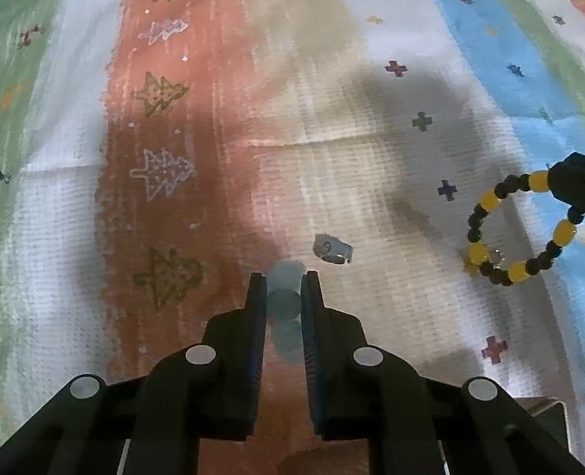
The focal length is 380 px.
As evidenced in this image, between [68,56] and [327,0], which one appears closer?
[68,56]

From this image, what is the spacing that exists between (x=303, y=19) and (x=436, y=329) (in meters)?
0.269

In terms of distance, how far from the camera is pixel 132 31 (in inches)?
10.26

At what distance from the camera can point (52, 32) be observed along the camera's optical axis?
10.02 inches

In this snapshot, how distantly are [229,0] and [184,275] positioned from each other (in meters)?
0.246

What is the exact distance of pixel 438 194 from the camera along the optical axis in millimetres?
245

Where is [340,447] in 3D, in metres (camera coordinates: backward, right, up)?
(-0.182, 0.027, -0.117)

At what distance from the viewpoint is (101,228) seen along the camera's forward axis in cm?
20.7

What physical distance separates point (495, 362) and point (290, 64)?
0.263 metres

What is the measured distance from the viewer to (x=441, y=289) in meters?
0.224

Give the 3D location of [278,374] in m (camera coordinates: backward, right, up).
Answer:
(-0.196, -0.007, -0.075)

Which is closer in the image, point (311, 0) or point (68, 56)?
point (68, 56)

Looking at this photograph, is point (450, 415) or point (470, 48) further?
point (470, 48)

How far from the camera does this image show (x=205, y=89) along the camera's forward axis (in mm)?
251

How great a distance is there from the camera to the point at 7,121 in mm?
223

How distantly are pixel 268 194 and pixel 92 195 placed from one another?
11.4cm

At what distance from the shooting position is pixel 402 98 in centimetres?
26.7

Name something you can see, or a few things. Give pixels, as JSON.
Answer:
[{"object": "small silver ring", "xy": [333, 249]}, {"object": "pale blue bead bracelet", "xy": [286, 310]}]
